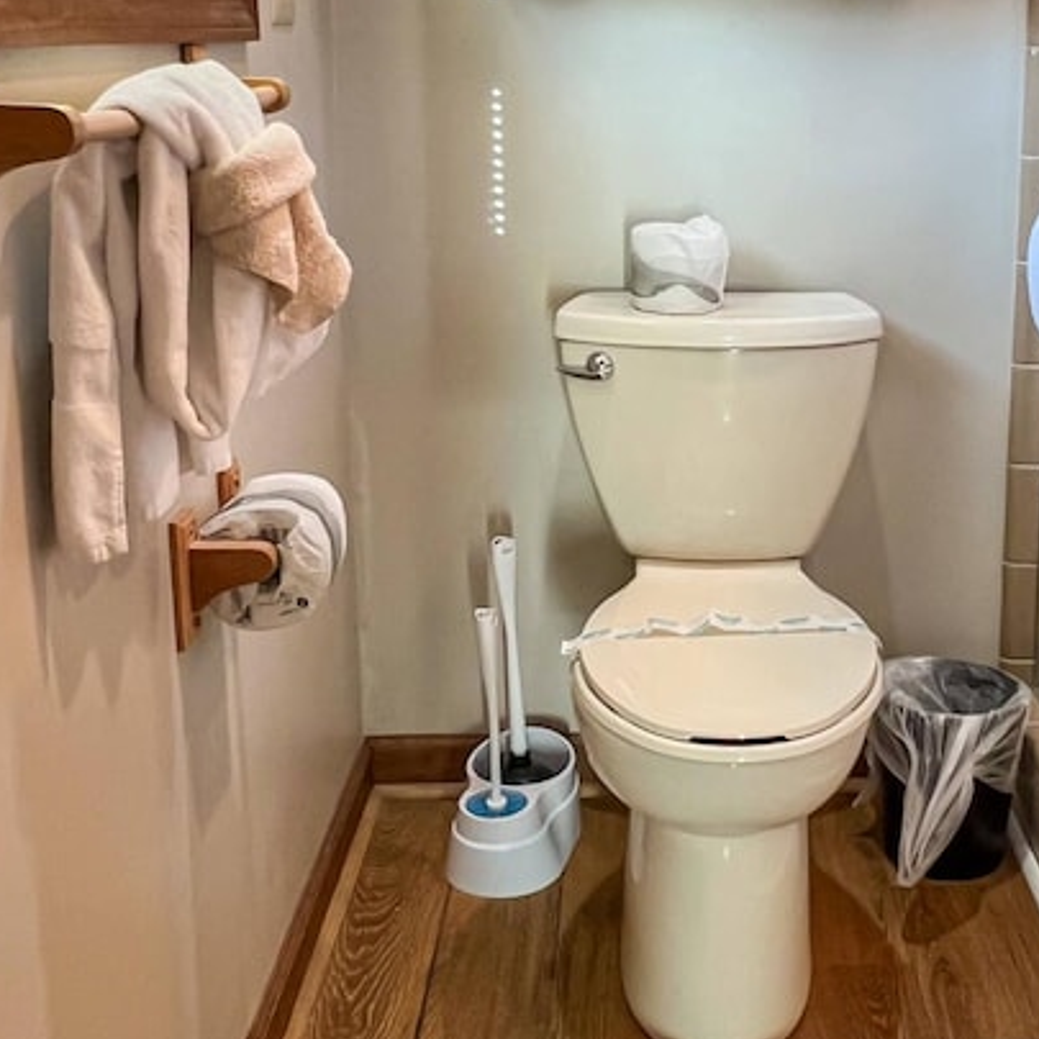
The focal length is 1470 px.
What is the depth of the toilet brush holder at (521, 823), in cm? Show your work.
Opposite edges: (532, 723), (532, 897)
Real size ≈ 24.1 cm
Apparent size = 897 - 723 = 174 px
Distance from the camera = focal length * real size / apparent size = 1470 * 24.1 / 174 = 203.6 cm
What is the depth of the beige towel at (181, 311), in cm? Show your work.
Opposite edges: (121, 80), (121, 557)
Real size ≈ 34.9 cm
Apparent size = 557 - 80 = 477 px
Distance from the camera = focal length * real size / apparent size = 1470 * 34.9 / 477 = 107.6 cm
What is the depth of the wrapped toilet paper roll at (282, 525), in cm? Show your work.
Opposite edges: (274, 474), (274, 629)
Real size ≈ 15.1 cm
Apparent size = 629 - 474 = 155 px
Distance from the camera = focal length * real size / apparent size = 1470 * 15.1 / 155 = 143.2 cm
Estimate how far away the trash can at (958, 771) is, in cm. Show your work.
Opposite edges: (950, 657), (913, 887)
Real size ≈ 32.6 cm
Apparent size = sqrt((950 - 913)^2 + (887 - 657)^2) = 233 px
Distance from the camera = focal length * real size / apparent size = 1470 * 32.6 / 233 = 205.7 cm
